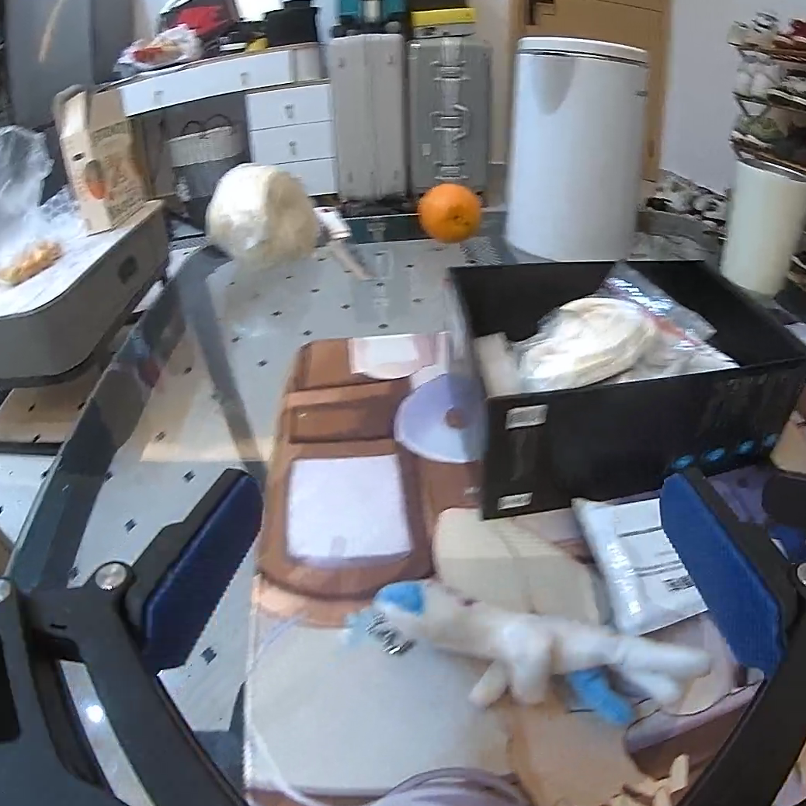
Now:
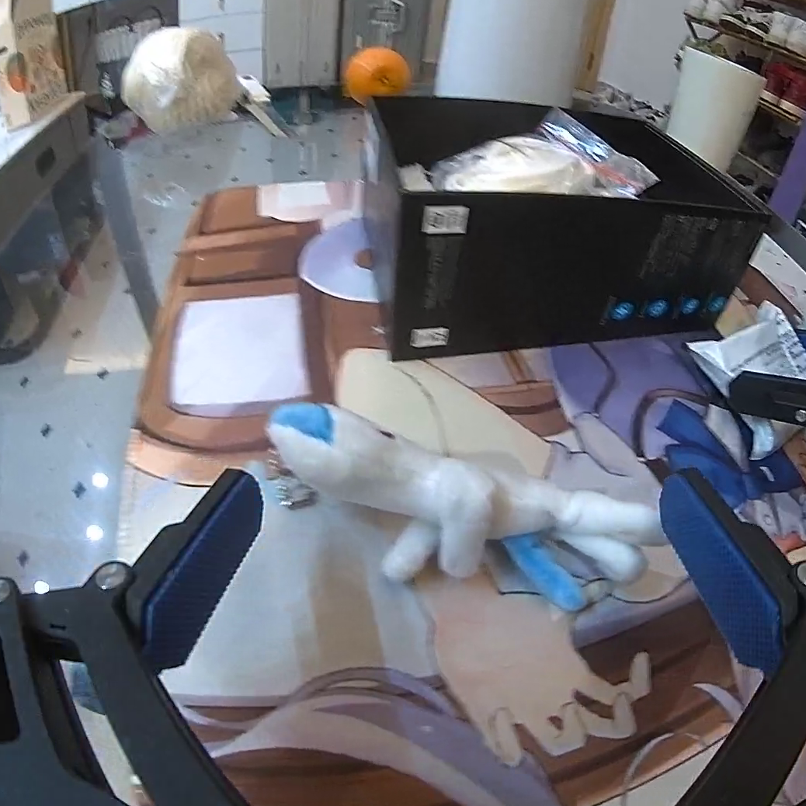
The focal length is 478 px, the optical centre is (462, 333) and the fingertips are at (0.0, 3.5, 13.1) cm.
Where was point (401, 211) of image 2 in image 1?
[487, 410]
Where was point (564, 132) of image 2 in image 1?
[628, 287]
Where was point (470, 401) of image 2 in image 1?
[550, 555]
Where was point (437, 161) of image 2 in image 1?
[514, 337]
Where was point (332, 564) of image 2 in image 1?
[429, 694]
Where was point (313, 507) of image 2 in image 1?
[413, 652]
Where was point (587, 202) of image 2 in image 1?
[646, 385]
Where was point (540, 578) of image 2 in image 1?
[597, 701]
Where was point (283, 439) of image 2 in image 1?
[386, 612]
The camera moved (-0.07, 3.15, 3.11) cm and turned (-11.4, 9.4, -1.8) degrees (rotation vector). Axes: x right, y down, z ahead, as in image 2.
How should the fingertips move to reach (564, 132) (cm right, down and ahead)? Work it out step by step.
In image 1: (628, 287)
Lens distortion: too large to triangulate
Depth ≈ 24.2 cm
Right of the camera ≈ 5.6 cm
Down from the camera ≈ -11.1 cm
Offset = (right, down, depth) - fingertips = (5.6, -11.1, 24.2) - (0.0, 3.5, 13.1) = (5.6, -14.6, 11.1) cm
Between the fingers? no
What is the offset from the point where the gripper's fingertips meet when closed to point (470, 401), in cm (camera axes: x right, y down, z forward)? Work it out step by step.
In image 1: (550, 555)
Lens distortion: too large to triangulate
Depth ≈ 17.8 cm
Right of the camera = (x - centre x) · depth / focal length = (470 - 462) · 17.8 / 478 = 0.3 cm
Down from the camera = (y - centre y) · depth / focal length = (401 - 333) · 17.8 / 478 = 2.5 cm
Offset = (right, down, depth) - fingertips = (0.3, 2.5, 17.8) - (0.0, 3.5, 13.1) = (0.3, -1.0, 4.7) cm
Between the fingers? no
